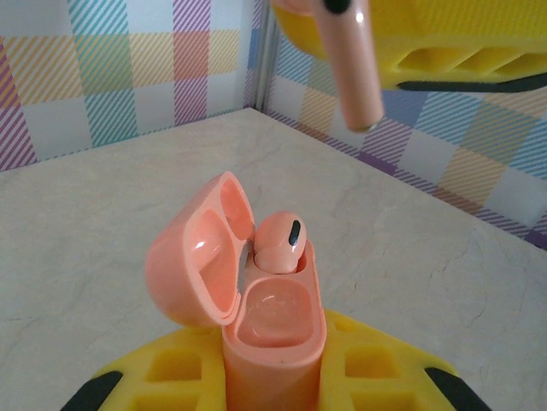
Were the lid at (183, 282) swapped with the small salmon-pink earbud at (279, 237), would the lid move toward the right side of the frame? yes
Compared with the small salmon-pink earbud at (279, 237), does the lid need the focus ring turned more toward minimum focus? yes
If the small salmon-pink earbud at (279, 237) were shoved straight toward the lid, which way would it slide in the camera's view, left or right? left
